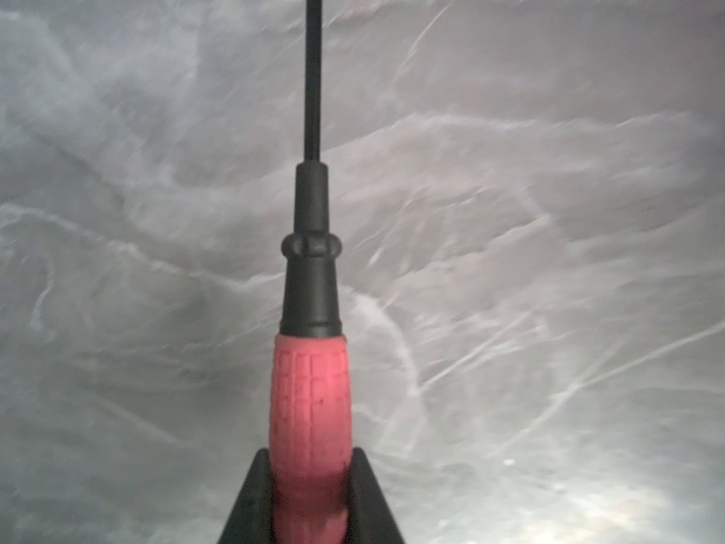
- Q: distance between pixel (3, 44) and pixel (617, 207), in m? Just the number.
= 0.395
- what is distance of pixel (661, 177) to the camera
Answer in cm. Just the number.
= 19.8
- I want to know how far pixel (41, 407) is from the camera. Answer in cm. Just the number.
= 14.5
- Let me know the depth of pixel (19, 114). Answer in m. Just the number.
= 0.183
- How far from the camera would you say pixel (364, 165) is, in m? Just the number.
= 0.189
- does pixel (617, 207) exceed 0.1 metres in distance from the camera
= Yes
